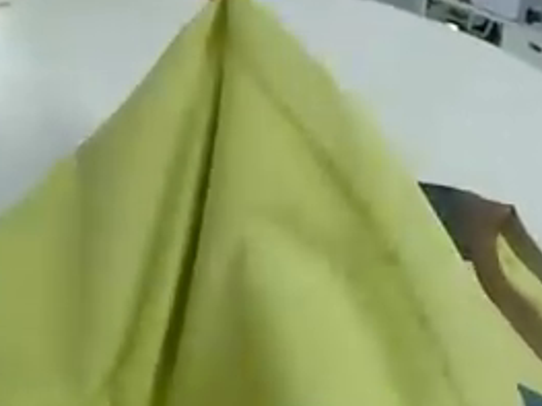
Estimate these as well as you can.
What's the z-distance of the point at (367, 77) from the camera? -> 0.439 m
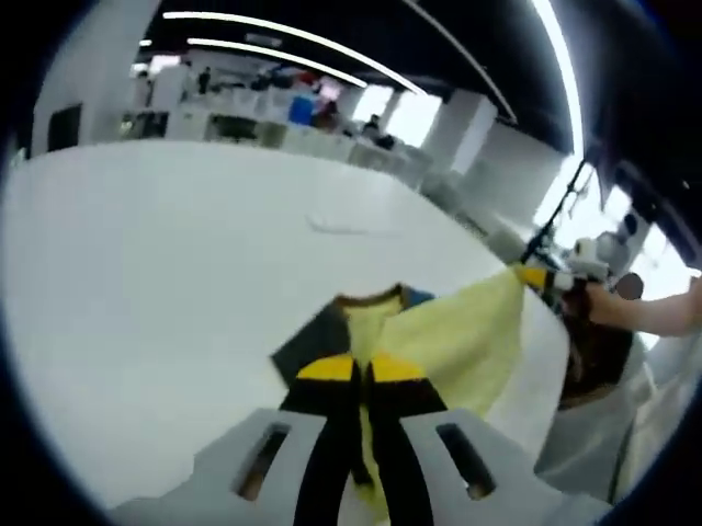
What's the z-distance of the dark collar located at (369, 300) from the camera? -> 0.335 m
